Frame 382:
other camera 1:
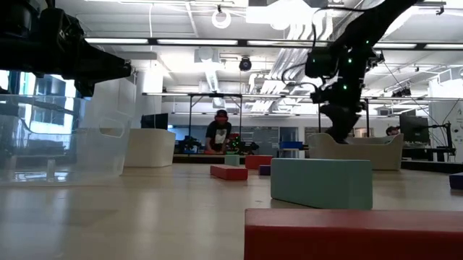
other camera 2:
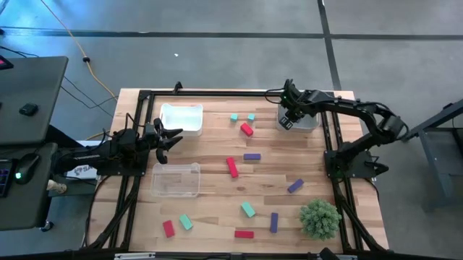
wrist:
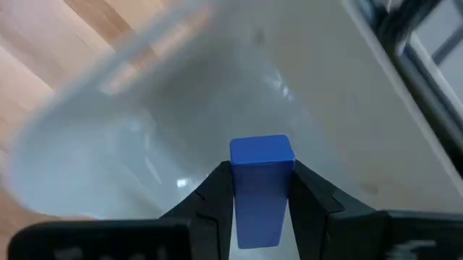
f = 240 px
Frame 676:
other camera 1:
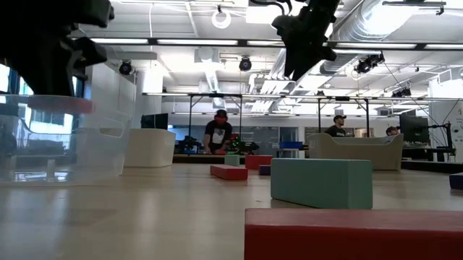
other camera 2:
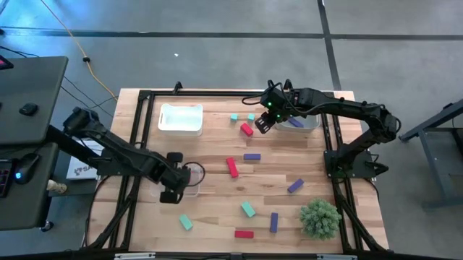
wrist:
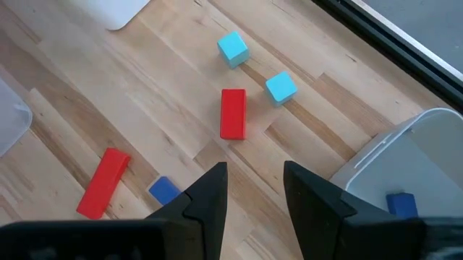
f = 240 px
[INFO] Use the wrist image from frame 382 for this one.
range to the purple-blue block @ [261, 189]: 10 centimetres
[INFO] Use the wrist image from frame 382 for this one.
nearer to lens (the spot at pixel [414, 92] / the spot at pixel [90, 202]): The spot at pixel [90, 202]
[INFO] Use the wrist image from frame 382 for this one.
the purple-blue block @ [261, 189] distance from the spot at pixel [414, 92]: 17 centimetres
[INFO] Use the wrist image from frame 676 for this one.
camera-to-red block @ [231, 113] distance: 29 centimetres
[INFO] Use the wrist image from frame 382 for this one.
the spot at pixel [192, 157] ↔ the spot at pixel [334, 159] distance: 12 centimetres
